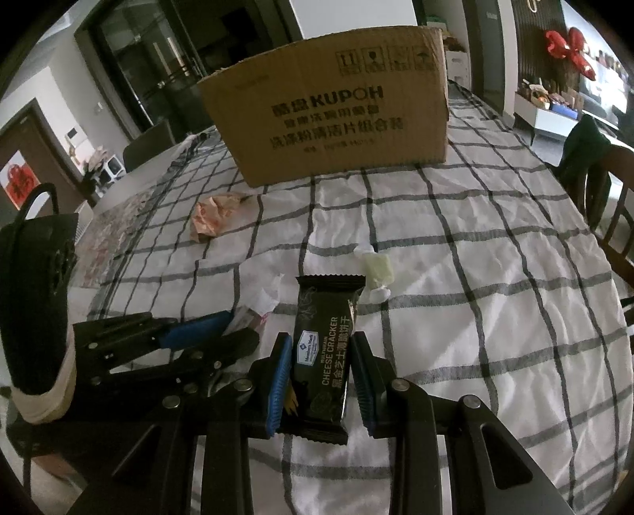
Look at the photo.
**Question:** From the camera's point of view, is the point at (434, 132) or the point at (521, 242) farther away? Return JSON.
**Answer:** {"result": "point at (434, 132)"}

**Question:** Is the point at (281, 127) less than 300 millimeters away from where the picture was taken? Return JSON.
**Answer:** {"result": true}

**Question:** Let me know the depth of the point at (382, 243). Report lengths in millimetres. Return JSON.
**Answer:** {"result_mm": 184}

